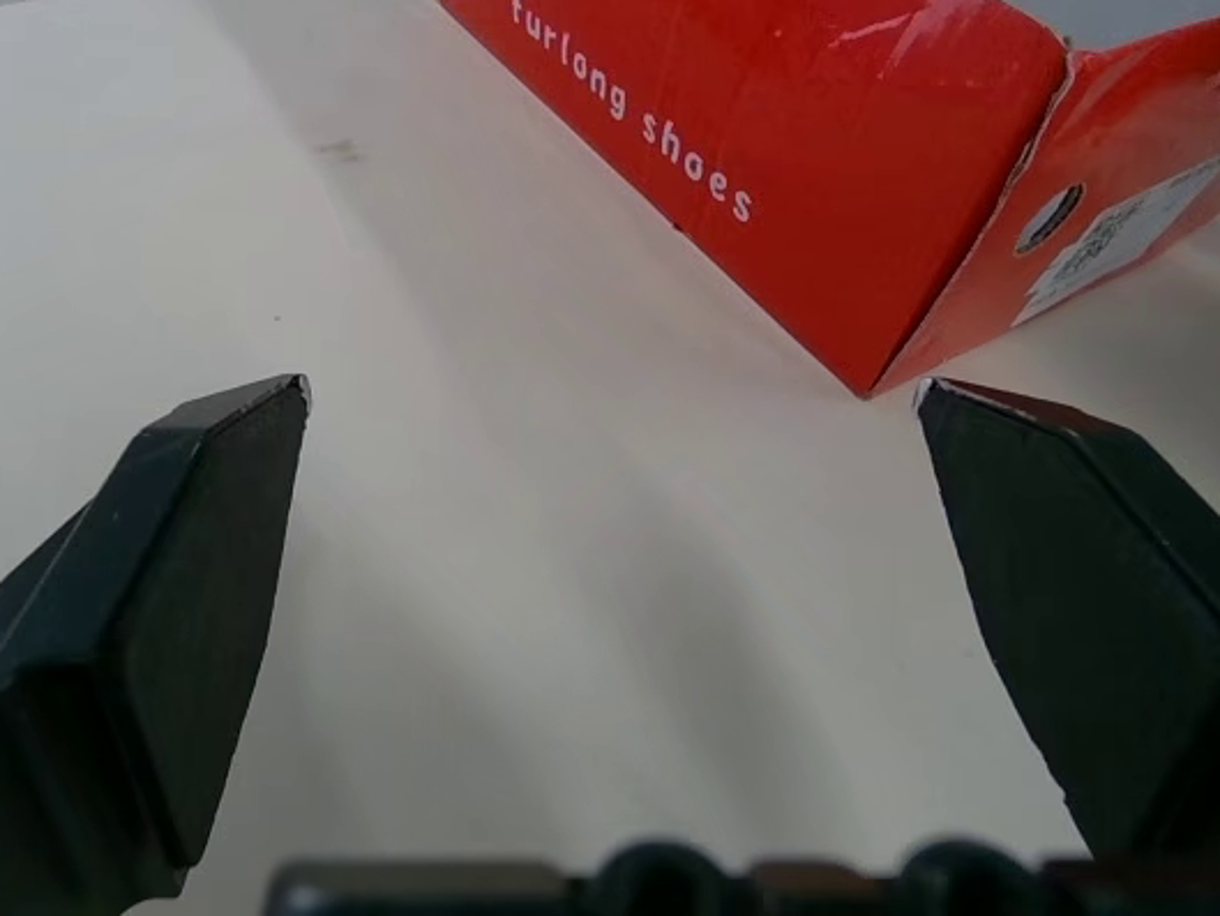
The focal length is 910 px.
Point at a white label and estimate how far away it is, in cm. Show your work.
Location: (1126, 236)
Edges: (1026, 319), (1203, 161)
Apparent size = √((1203 - 1026)² + (319 - 161)²) = 237 px
Physical size ≈ 5.2 cm
Distance from the camera = focal length · physical size / apparent size = 910 · 5.2 / 237 = 20.0 cm
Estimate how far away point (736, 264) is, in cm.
20.6
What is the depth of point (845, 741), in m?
0.13
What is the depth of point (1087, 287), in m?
0.22
